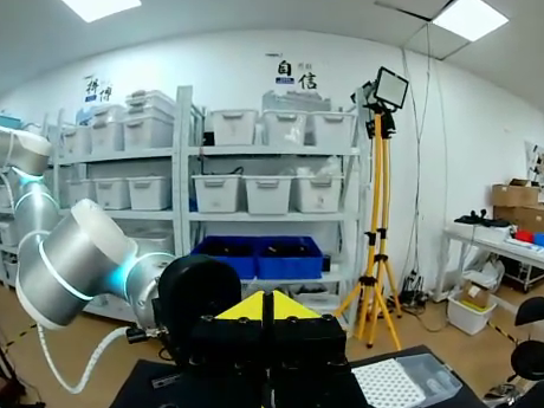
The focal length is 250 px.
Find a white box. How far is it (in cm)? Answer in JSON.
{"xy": [269, 192], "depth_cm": 146.7}
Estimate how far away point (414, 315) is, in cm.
182.5
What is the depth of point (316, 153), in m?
1.518
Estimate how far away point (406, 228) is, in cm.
213.8
